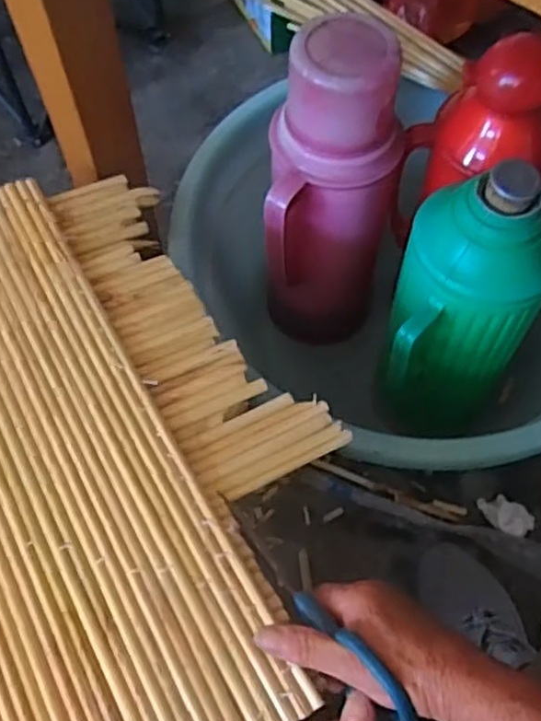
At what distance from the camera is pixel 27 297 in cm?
51.1

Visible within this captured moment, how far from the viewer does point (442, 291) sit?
556 millimetres

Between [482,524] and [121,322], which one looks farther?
[482,524]

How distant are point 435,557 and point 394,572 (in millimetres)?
46

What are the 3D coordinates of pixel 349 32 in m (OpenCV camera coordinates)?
(0.063, -0.260, 0.560)

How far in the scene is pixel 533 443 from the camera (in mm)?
590

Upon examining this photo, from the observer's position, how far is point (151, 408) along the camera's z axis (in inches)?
18.47

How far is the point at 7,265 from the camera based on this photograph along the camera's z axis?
0.526m

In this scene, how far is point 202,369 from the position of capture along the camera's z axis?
491 millimetres

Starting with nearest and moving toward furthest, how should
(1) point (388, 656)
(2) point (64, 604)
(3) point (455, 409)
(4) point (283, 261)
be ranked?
(1) point (388, 656)
(2) point (64, 604)
(4) point (283, 261)
(3) point (455, 409)

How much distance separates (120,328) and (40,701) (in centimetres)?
24.5

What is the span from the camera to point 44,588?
40.8 cm

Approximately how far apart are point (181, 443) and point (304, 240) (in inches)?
11.31

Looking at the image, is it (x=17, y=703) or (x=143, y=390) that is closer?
(x=17, y=703)

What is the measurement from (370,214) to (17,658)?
0.476 meters

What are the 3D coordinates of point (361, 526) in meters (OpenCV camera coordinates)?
(0.097, 0.177, 0.737)

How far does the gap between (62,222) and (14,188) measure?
5.0 cm

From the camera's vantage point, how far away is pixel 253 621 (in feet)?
1.311

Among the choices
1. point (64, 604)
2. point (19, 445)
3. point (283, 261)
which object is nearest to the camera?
point (64, 604)

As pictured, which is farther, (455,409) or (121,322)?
(455,409)

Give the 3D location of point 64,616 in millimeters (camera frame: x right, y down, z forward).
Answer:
(-119, 148, 400)

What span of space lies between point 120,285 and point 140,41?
763 millimetres

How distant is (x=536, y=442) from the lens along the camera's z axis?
59.0 cm
